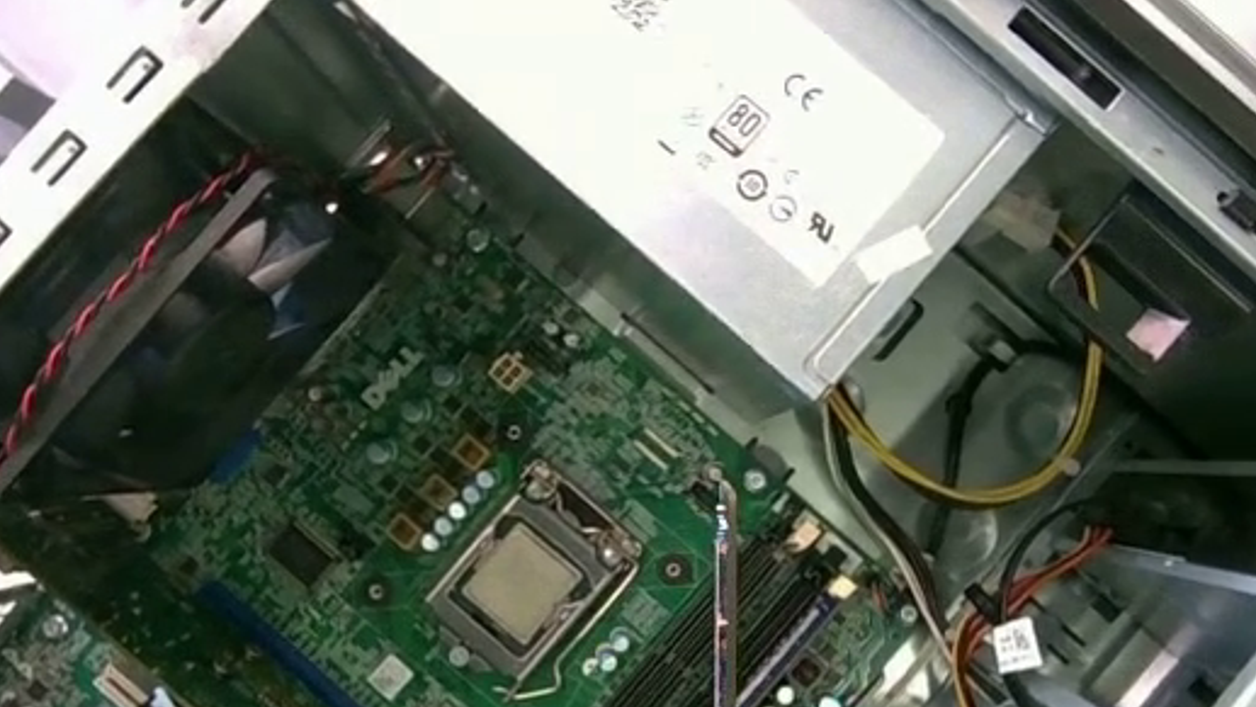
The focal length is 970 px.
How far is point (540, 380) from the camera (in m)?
0.346
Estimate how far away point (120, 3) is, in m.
0.346
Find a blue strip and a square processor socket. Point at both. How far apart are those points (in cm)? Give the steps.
Blue strip: pixel (217, 598), depth ≈ 33.0 cm
Square processor socket: pixel (545, 569), depth ≈ 33.8 cm
Offset in the image plane ≈ 11.3 cm
Depth offset = 33.8 - 33.0 = 0.8 cm
Distance = sqrt(offset in the image plane^2 + depth offset^2) = sqrt(11.3^2 + 0.8^2) = 11.3 cm
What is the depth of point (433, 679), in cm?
34.2
